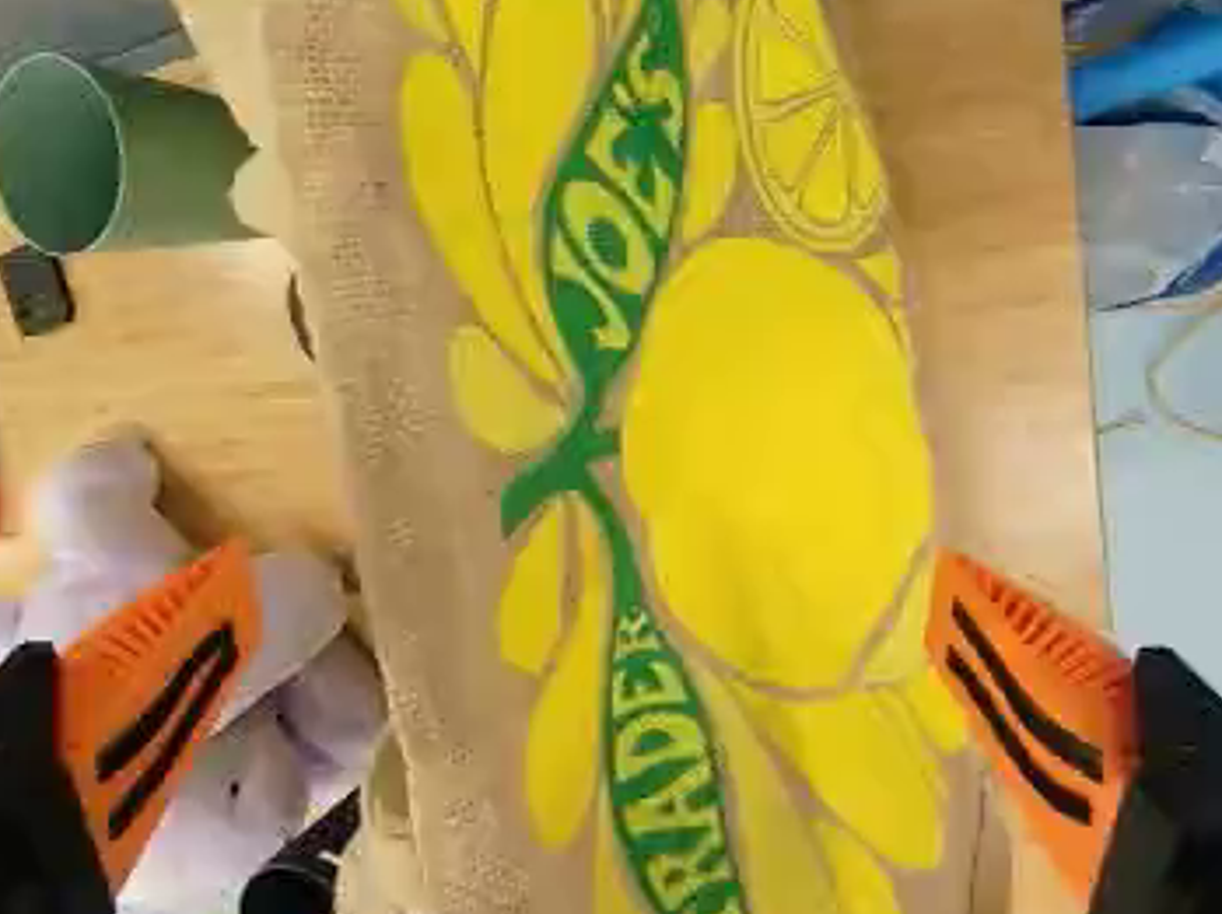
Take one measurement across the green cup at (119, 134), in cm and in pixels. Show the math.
True size ≈ 7.5 cm
Endpoints: (119, 75), (119, 246)
Size in the image = 246 - 75 = 171 px
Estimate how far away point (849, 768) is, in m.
0.295
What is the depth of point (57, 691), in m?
0.125
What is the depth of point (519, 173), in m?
0.221
